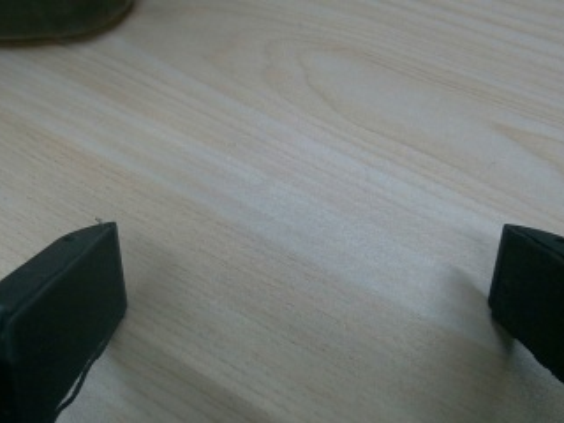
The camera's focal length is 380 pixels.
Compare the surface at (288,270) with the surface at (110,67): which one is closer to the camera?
the surface at (288,270)
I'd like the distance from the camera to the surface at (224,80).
13.2 cm
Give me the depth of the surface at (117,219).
10.7 cm
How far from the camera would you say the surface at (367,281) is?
10.0 cm
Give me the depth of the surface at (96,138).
12.0 cm
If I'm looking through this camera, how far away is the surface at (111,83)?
13.1 cm
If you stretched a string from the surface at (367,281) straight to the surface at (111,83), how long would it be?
10.7 cm
